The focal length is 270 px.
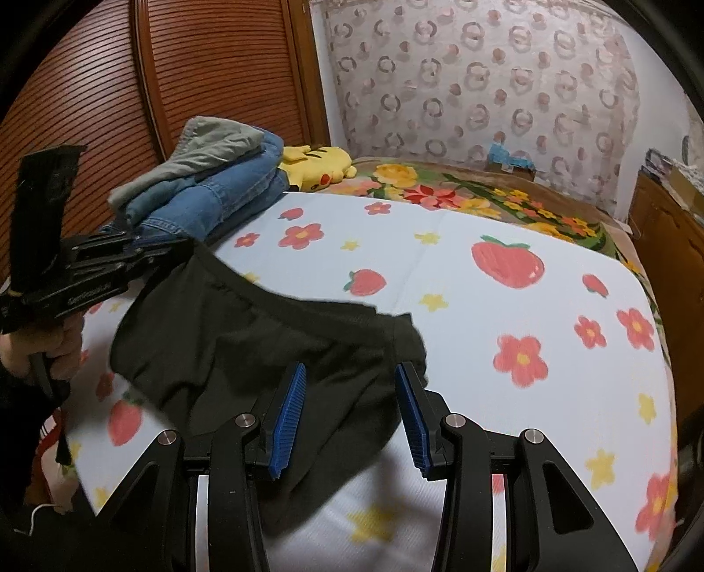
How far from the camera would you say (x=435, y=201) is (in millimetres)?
941

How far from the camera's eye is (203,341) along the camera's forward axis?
17.0 cm

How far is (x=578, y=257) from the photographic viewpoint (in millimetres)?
231

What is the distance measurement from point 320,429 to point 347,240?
20.9 cm

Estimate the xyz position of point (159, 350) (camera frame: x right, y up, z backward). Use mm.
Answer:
(-138, -37, -162)

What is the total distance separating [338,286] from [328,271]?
0.084ft

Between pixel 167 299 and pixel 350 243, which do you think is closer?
pixel 167 299

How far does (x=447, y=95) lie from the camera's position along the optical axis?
4.595ft

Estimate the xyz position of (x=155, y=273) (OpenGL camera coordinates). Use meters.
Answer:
(-0.160, 0.022, -0.185)

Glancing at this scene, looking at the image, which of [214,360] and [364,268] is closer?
[214,360]

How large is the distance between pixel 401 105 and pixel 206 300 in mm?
2073

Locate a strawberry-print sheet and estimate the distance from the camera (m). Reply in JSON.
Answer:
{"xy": [484, 229], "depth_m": 0.282}

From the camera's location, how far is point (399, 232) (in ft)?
0.96

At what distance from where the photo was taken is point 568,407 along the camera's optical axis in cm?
12.9

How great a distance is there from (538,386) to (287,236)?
0.970ft

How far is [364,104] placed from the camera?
1.74 metres

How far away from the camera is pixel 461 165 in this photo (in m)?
1.70

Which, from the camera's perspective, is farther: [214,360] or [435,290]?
[435,290]
